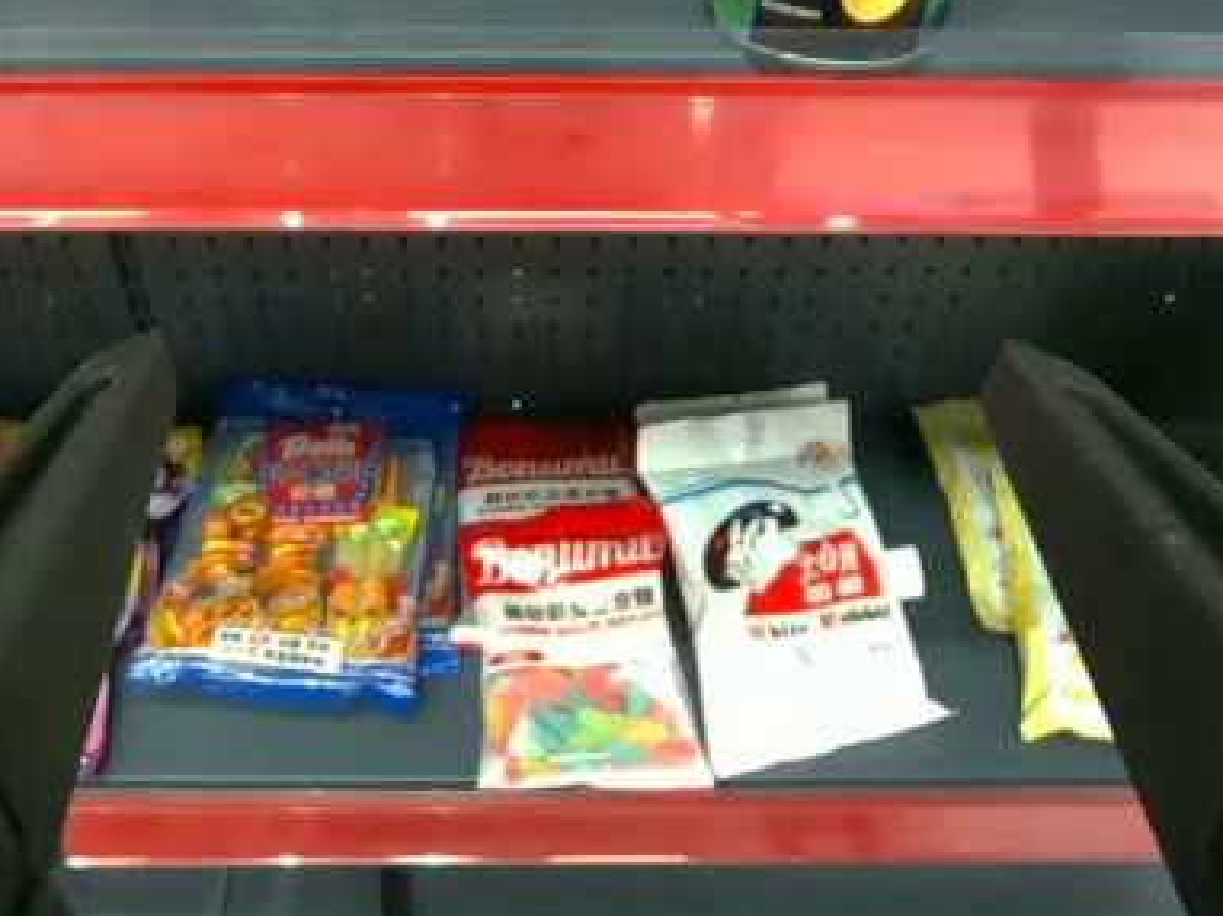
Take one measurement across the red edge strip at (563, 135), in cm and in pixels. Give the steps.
Real size ≈ 3.8 cm
Opposite edges: (563, 79), (563, 230)
Size in the image = 230 - 79 = 151 px
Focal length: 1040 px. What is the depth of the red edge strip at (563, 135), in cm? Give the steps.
Distance = focal length · real size / size in the image = 1040 · 3.8 / 151 = 26.2 cm
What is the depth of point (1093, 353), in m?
0.711
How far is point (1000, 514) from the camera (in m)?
0.654
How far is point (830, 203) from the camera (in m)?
0.272
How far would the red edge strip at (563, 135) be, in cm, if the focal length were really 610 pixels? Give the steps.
Distance = focal length · real size / size in the image = 610 · 3.8 / 151 = 15.4 cm
